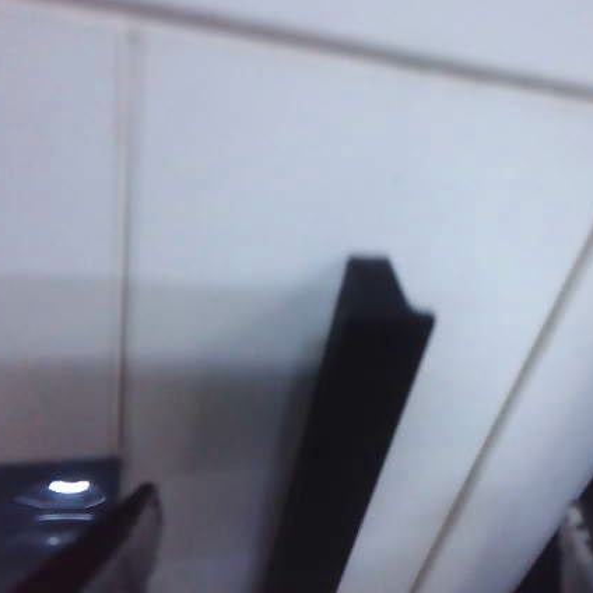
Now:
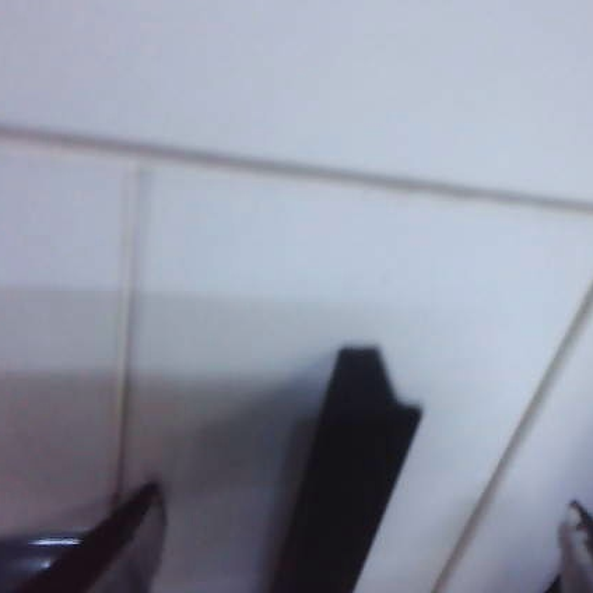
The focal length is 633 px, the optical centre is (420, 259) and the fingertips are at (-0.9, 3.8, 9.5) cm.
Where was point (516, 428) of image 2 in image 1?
[526, 360]
